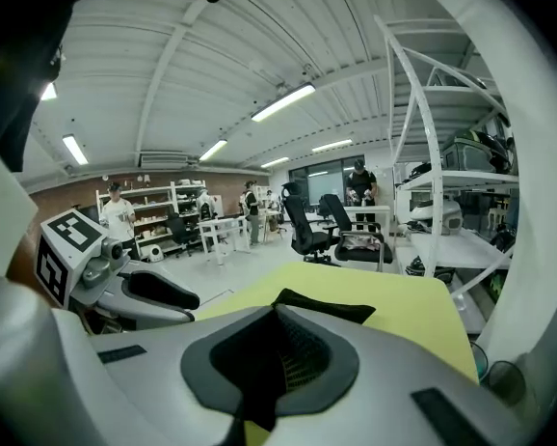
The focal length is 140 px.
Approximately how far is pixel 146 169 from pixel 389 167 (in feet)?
24.045

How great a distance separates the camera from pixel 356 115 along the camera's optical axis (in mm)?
2860

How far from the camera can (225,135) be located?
3212mm

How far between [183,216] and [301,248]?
3552mm

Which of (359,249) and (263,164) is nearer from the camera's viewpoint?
(359,249)

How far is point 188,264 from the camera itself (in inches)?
102.87

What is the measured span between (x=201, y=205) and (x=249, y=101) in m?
2.441

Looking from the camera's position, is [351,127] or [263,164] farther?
[263,164]

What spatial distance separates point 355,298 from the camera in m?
0.343

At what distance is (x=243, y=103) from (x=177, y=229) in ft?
10.620

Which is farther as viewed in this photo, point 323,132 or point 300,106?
point 323,132

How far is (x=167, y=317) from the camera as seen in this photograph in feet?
0.346

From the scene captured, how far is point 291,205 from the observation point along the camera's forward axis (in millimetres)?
1601

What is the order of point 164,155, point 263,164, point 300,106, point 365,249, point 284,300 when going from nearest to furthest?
point 284,300
point 365,249
point 300,106
point 164,155
point 263,164

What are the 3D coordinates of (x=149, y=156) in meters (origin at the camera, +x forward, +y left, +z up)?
(2.816, 3.207, 1.721)

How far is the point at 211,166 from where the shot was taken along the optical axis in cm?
465.5

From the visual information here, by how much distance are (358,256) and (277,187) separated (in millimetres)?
5395

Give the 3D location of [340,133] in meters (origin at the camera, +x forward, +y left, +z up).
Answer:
(3.549, -1.696, 2.467)

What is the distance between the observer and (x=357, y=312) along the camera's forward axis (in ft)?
0.770

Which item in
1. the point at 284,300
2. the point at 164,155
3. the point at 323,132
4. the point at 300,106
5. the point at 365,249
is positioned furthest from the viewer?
the point at 323,132

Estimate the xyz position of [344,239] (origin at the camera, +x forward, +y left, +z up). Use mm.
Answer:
(1207, -577, -142)

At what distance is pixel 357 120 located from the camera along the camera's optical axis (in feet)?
10.071

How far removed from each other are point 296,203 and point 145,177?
13.024ft
